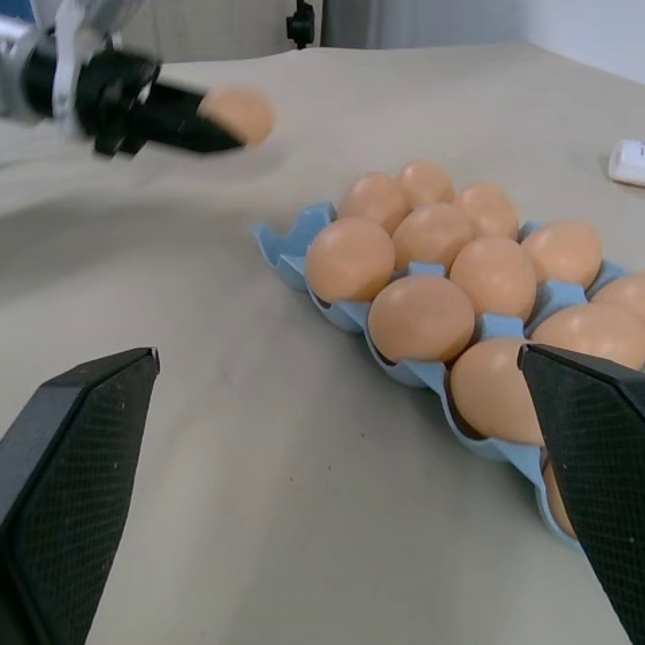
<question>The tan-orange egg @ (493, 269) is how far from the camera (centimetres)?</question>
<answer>25.9 cm</answer>
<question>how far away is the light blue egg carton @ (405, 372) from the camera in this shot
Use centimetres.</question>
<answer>23.8 cm</answer>
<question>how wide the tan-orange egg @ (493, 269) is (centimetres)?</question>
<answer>4.1 cm</answer>
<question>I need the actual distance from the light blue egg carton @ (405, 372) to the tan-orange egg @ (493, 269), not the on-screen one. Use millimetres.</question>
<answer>71 mm</answer>
